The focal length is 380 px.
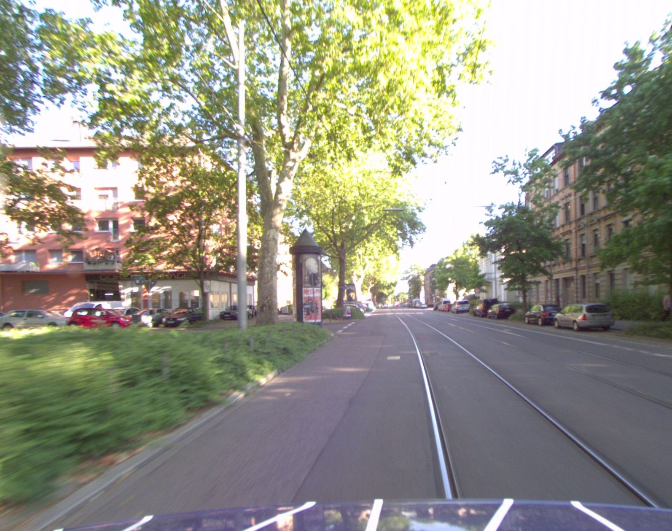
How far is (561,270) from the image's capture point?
1353 inches

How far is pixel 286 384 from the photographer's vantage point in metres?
8.32

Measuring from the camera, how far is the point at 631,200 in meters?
14.4

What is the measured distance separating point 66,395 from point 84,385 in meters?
0.64

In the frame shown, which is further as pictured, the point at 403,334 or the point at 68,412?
the point at 403,334

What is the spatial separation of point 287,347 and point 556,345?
377 inches

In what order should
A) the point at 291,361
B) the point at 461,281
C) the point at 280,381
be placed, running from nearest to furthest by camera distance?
the point at 280,381 → the point at 291,361 → the point at 461,281

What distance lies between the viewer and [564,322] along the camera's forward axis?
1989 centimetres

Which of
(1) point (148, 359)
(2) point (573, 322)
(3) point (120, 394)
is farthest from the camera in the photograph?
(2) point (573, 322)

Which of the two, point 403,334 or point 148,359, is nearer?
point 148,359

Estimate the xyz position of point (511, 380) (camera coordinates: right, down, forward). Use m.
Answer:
(3.67, 2.38, 7.38)

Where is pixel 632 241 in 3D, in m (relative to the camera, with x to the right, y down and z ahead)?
(12.42, -1.00, 14.89)

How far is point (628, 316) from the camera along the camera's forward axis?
72.1 ft

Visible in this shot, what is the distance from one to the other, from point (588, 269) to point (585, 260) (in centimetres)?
93

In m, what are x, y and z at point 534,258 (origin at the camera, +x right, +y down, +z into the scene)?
(16.77, -0.55, 30.61)

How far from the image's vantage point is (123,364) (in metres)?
6.12

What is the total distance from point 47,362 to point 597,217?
112 ft

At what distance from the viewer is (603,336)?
16.4 metres

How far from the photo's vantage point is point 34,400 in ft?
12.5

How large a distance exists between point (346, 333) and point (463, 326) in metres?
7.80

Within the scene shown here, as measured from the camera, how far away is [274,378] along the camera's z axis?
8.67 meters

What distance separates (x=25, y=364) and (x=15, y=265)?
40.1 m

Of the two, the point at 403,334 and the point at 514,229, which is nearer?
the point at 403,334
